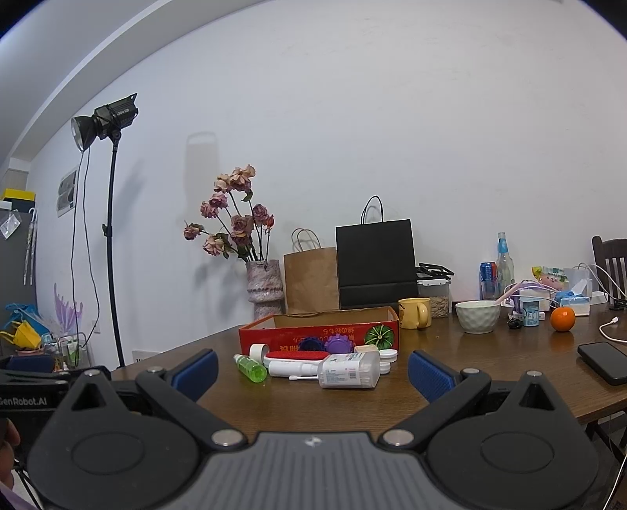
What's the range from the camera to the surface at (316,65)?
1036 mm.
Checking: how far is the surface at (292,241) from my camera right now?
1101 mm.
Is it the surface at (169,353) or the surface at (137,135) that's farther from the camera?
The surface at (137,135).
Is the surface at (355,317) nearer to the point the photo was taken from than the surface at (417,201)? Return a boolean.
True
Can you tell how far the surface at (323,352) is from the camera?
527 mm.
